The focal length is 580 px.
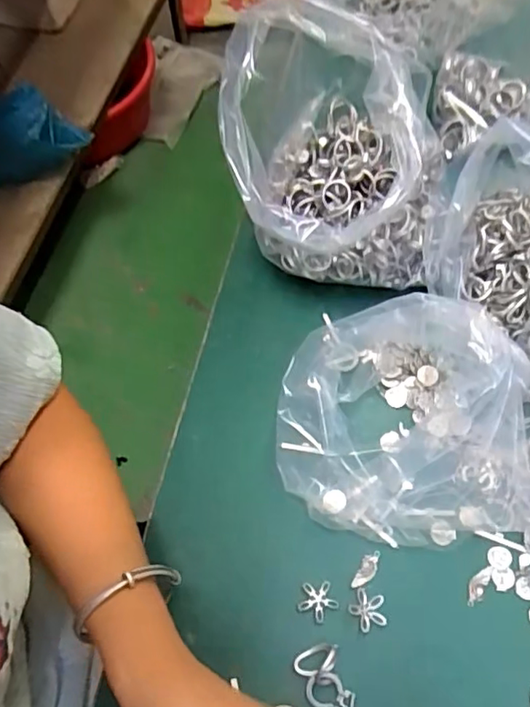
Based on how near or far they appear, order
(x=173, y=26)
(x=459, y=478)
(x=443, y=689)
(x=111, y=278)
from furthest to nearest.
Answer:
(x=173, y=26), (x=111, y=278), (x=459, y=478), (x=443, y=689)

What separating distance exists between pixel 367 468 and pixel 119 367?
99.4 cm

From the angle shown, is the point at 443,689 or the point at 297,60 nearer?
the point at 443,689

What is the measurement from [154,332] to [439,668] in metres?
1.070

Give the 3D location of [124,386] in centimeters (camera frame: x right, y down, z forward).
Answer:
(-30.7, 7.5, 127.0)

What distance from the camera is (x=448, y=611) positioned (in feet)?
1.156

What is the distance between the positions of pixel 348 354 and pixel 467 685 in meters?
0.235

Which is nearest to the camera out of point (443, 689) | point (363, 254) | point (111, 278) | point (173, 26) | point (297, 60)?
point (443, 689)

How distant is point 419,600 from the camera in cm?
35.5

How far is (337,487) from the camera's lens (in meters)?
0.375

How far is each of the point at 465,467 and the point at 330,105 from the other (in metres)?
0.283

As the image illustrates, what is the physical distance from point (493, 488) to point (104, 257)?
47.97 inches

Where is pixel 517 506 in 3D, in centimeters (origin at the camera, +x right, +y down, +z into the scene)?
(16.8, 10.2, 37.4)

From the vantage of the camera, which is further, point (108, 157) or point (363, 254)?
point (108, 157)

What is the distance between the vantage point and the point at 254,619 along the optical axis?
350 millimetres

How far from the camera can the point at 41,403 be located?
0.340 meters

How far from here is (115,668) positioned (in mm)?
256

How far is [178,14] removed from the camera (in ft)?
5.515

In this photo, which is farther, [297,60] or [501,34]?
[501,34]

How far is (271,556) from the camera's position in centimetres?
36.6

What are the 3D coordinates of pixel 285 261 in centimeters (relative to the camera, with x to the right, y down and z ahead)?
(1.6, -7.0, 46.1)

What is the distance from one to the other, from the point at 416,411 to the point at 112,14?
1413 mm

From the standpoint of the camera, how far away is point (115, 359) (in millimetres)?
1307
